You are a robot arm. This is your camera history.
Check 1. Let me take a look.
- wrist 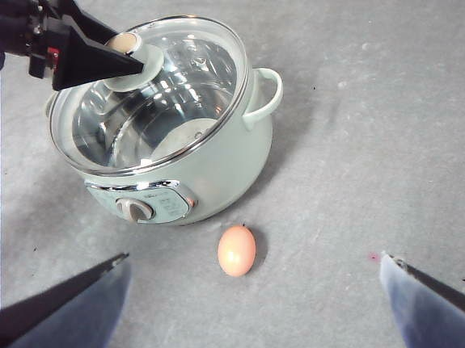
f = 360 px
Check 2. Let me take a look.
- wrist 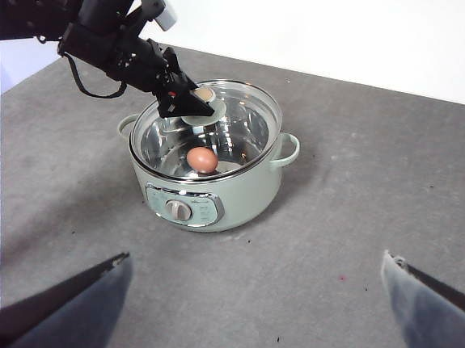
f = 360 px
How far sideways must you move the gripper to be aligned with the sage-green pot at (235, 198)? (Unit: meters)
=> Laterally, the sage-green pot at (235, 198) lies away from the gripper tips by 0.044 m left.
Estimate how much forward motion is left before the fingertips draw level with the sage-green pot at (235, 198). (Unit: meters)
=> For the fingertips to be even with the sage-green pot at (235, 198), the arm must advance 0.382 m.
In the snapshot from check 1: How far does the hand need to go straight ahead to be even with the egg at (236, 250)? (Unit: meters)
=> Along the gripper's pointing direction, the egg at (236, 250) lies ahead of the fingertips by 0.233 m.
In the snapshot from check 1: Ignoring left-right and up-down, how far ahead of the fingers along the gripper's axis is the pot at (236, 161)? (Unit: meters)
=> In the gripper's forward direction, the gap from the tips to the pot at (236, 161) measures 0.272 m.
